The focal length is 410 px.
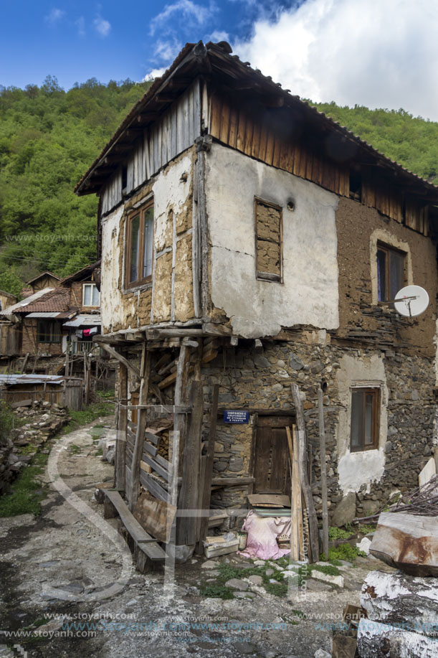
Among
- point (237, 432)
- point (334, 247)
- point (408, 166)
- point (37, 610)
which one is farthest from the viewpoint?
point (408, 166)

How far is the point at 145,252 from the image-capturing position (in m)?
8.00

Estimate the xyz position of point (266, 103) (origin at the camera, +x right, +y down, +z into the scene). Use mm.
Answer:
(775, -3686, 6664)

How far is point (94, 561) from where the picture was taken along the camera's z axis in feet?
20.1

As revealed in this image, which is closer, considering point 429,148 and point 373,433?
point 373,433

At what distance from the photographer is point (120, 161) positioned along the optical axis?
29.5 feet

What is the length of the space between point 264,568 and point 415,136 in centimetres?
2787

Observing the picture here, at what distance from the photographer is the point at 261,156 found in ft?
22.9

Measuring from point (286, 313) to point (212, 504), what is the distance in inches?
135

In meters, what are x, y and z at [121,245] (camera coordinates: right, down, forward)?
(-2.11, -1.81, 8.80)

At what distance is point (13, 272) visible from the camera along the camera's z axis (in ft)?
111

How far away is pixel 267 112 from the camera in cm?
710

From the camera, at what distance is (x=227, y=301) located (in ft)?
20.5

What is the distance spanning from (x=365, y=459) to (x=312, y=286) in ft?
12.0

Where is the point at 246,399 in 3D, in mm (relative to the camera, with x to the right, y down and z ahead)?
(456, 1176, 6812)

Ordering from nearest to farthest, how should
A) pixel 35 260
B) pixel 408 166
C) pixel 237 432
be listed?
pixel 237 432 → pixel 408 166 → pixel 35 260

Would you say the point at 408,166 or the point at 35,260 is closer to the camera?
the point at 408,166

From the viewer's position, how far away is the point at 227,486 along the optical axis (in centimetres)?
665

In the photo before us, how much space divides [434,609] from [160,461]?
15.1ft

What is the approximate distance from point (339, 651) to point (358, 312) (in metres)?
6.27

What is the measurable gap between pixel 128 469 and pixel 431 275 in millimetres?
8782

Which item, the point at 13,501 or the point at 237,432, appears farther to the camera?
the point at 13,501

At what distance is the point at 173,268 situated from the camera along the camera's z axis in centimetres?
679
